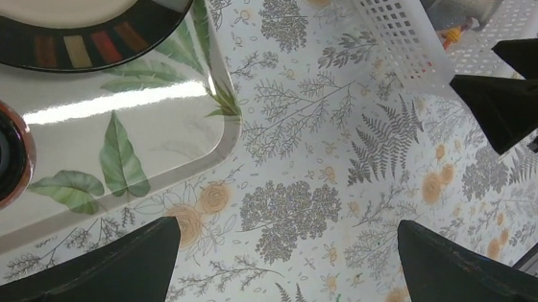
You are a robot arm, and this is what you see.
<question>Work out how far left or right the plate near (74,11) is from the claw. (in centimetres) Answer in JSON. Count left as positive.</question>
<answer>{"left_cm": 15.4}</answer>
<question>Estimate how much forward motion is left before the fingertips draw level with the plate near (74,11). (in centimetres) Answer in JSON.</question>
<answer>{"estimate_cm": 18.2}</answer>
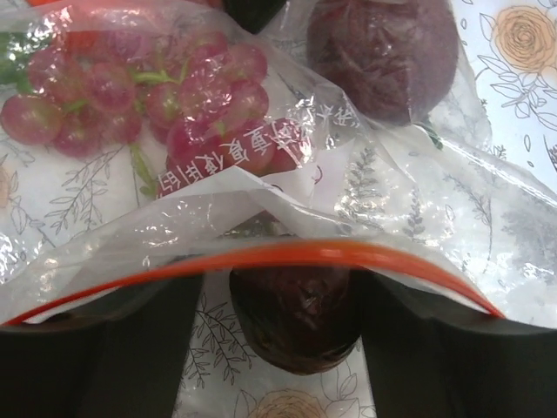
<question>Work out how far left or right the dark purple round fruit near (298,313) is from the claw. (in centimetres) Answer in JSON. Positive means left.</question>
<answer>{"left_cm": -0.8}</answer>
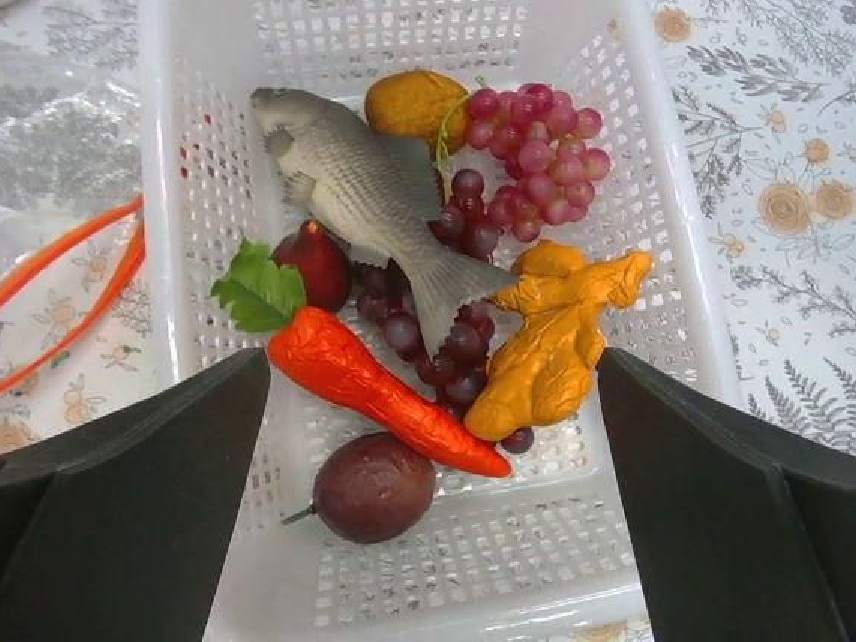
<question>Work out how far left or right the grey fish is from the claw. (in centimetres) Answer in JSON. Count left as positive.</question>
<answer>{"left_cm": 4.0}</answer>
